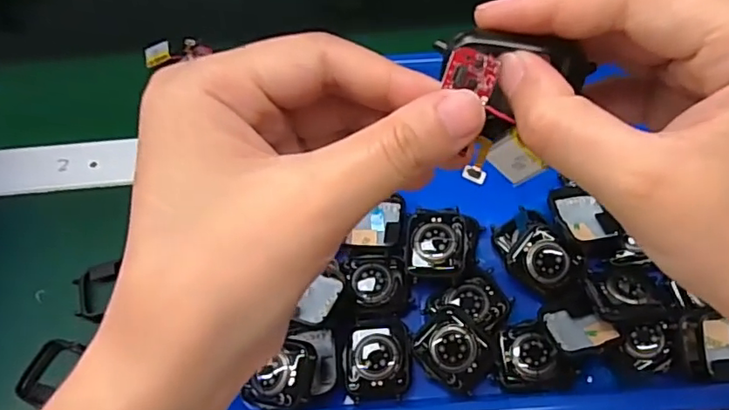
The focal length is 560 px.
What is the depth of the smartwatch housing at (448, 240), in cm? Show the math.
Edges: (407, 243), (478, 243)
Physical span ≈ 4.2 cm
Span in pixels = 478 − 407 = 71 px
Distance from the camera = focal length × physical span / span in pixels = 560 × 4.2 / 71 = 33.1 cm
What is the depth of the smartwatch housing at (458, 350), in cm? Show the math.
Edges: (425, 323), (482, 380)
Physical span ≈ 4.4 cm
Span in pixels = √((482 − 425)² + (380 − 323)²) = 81 px
Distance from the camera = focal length × physical span / span in pixels = 560 × 4.4 / 81 = 30.4 cm
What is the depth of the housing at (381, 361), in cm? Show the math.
Edges: (377, 324), (377, 401)
Physical span ≈ 4.3 cm
Span in pixels = 401 − 324 = 77 px
Distance from the camera = focal length × physical span / span in pixels = 560 × 4.3 / 77 = 31.3 cm
